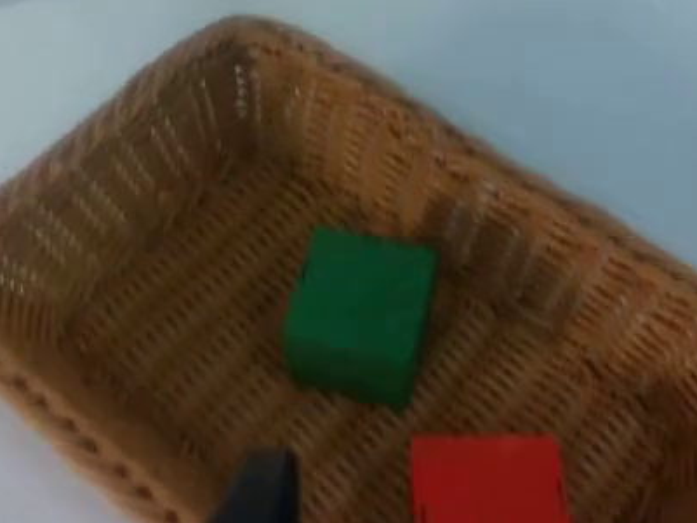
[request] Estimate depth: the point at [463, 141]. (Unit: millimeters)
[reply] Approximately 425 millimeters.
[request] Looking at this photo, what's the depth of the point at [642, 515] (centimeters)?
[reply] 40.2 centimeters, roughly.
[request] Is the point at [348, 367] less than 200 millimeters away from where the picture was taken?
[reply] No.
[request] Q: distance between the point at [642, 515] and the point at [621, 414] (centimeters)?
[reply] Close to 4.0 centimeters.
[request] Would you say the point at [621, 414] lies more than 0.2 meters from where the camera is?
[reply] Yes.
